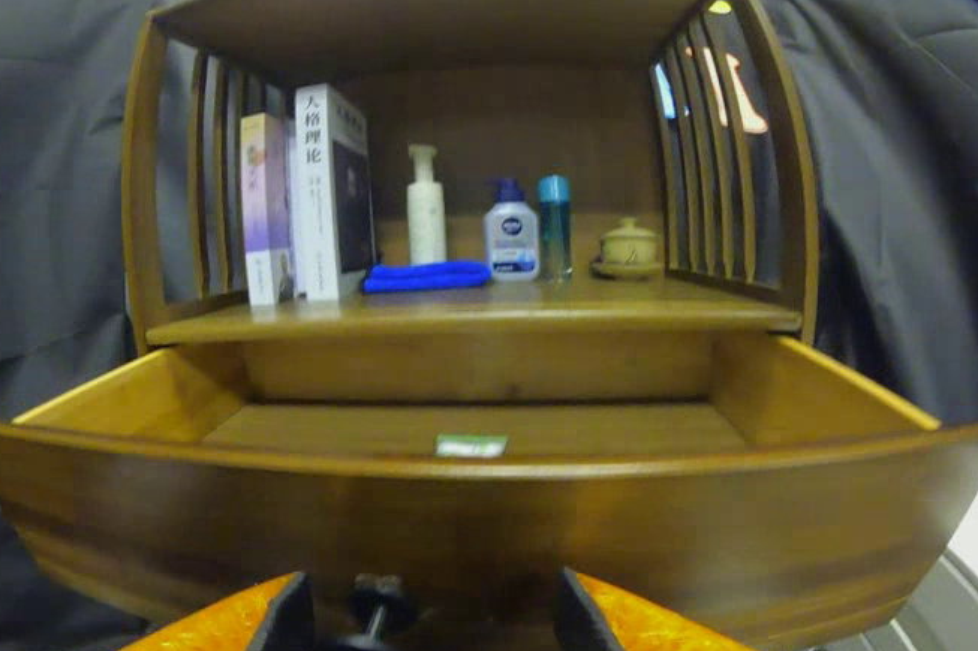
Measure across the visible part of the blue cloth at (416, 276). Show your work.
Physical size ≈ 13.5 cm
Edge pixels: (364, 280), (491, 272)
Size in pixels = √((491 - 364)² + (280 - 272)²) = 127 px
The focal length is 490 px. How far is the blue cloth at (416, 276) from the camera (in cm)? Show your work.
Depth = focal length · physical size / size in pixels = 490 · 13.5 / 127 = 52.1 cm
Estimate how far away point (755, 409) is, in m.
0.337
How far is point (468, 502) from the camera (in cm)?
13.5
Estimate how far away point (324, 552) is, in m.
0.149
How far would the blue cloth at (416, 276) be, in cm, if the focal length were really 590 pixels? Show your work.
Depth = focal length · physical size / size in pixels = 590 · 13.5 / 127 = 62.7 cm
